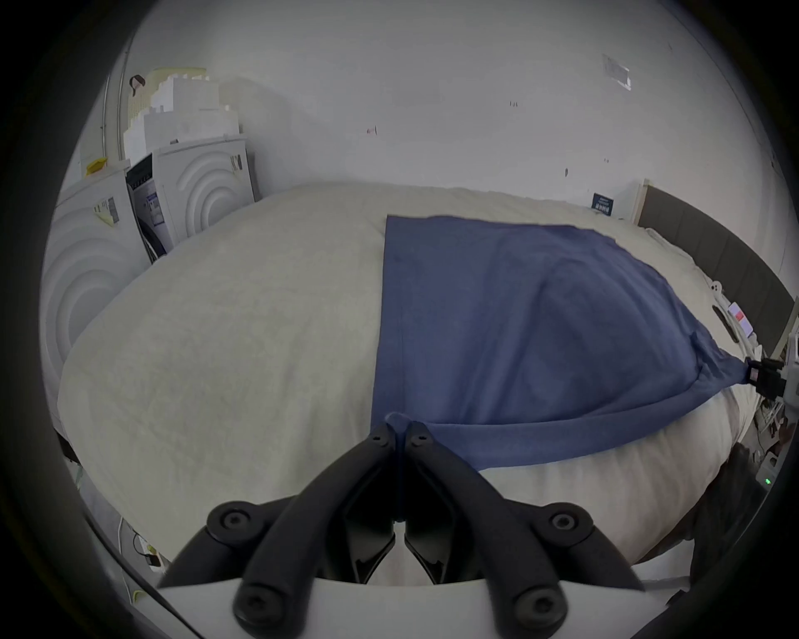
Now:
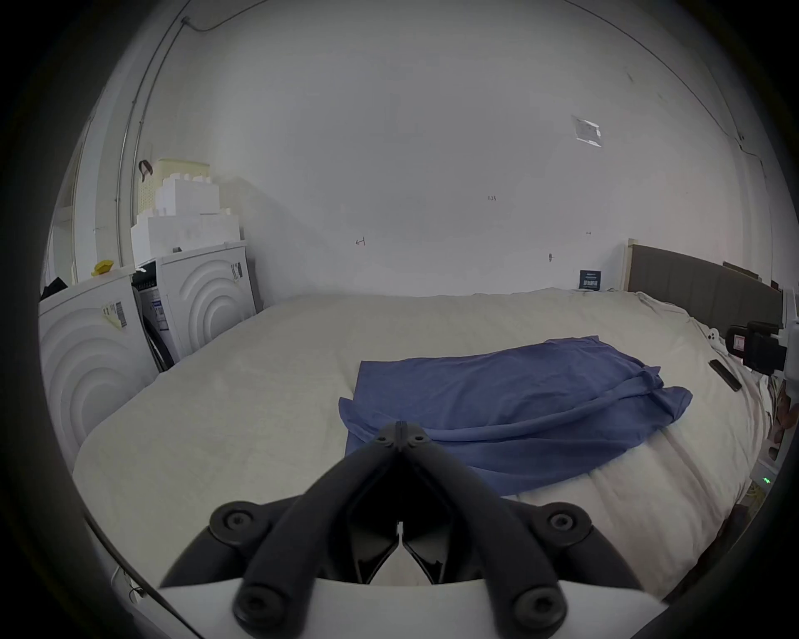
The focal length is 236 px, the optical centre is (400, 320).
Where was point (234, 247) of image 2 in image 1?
[234, 140]
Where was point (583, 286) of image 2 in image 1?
[595, 207]
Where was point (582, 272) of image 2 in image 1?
[595, 195]
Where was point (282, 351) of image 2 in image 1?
[294, 216]
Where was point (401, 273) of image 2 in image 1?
[413, 163]
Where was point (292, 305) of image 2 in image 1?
[297, 191]
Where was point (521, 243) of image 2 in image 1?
[539, 151]
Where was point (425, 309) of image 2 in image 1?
[441, 193]
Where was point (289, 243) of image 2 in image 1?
[293, 134]
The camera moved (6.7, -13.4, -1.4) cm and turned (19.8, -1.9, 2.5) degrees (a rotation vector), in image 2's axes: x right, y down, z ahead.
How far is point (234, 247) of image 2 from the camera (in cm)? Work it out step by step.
Match in image 1: (234, 140)
Lens distortion: too large to triangulate
Depth by eye: about 89.7 cm
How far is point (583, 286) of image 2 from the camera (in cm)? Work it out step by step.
Match in image 1: (595, 207)
Lens distortion: too large to triangulate
Depth by eye: about 108.6 cm
